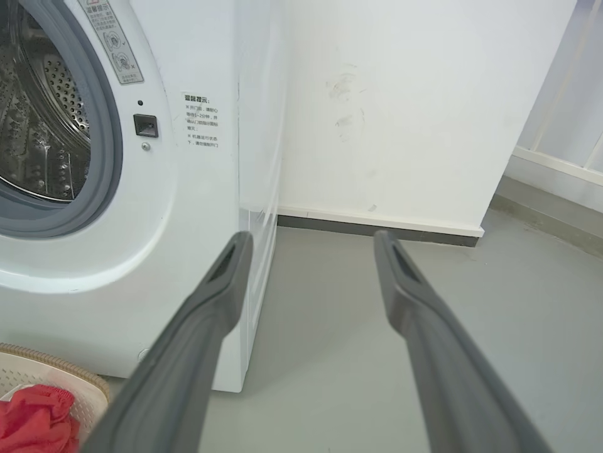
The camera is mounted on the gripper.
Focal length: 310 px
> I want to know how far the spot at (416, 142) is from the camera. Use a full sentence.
The range from the camera to the spot at (416, 142) is 90.3cm.
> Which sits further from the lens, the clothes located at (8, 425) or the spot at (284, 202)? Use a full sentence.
Measured from the camera, the farther of the spot at (284, 202) and the clothes located at (8, 425) is the spot at (284, 202).
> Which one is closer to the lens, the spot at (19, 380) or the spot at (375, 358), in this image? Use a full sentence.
For the spot at (19, 380) versus the spot at (375, 358), closer to the camera is the spot at (19, 380).
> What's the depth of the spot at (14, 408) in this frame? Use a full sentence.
The spot at (14, 408) is at a depth of 39.8cm.
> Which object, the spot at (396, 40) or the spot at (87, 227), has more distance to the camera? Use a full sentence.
Between the spot at (396, 40) and the spot at (87, 227), the more distant from the lens is the spot at (396, 40).
